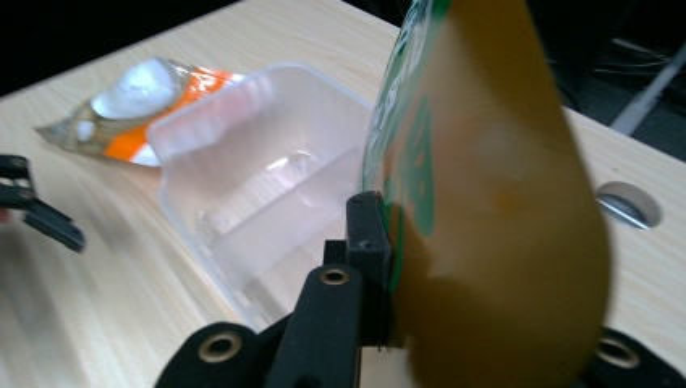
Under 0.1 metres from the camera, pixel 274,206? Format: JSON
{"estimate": false}

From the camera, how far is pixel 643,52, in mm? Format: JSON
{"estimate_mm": 1494}

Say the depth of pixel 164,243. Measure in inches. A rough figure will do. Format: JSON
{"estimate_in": 11}

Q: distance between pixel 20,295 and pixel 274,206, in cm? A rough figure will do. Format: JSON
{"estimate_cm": 21}

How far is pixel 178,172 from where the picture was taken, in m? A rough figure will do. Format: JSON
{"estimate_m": 0.26}

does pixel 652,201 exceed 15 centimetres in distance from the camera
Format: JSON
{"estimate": true}

